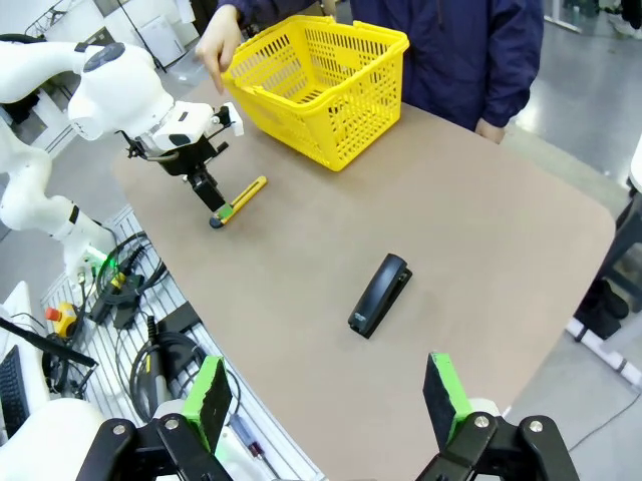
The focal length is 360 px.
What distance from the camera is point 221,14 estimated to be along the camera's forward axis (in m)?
0.561

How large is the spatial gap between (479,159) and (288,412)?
528mm

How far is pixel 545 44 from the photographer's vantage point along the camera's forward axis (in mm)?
2138

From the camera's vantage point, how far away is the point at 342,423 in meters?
0.447

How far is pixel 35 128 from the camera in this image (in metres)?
3.260

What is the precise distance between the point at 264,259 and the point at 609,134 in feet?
7.103

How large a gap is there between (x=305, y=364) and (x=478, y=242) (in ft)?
1.049

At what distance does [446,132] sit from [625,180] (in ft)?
5.189

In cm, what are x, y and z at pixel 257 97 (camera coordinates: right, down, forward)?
(-11.2, -26.6, 59.3)

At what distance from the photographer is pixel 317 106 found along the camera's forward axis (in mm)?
504

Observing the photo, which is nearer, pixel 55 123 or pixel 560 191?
pixel 560 191

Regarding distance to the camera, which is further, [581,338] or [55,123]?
[55,123]

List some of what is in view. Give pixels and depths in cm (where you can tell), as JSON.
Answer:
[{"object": "basket", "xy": [316, 85]}, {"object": "stapler", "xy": [380, 294], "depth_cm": 48.0}]

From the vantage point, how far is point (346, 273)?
0.564 m

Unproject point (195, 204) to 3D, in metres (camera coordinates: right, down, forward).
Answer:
(-0.274, -0.097, 0.755)

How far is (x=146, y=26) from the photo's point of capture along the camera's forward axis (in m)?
3.374

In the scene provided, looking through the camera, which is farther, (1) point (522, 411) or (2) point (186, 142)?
(1) point (522, 411)

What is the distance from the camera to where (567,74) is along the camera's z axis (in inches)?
75.73
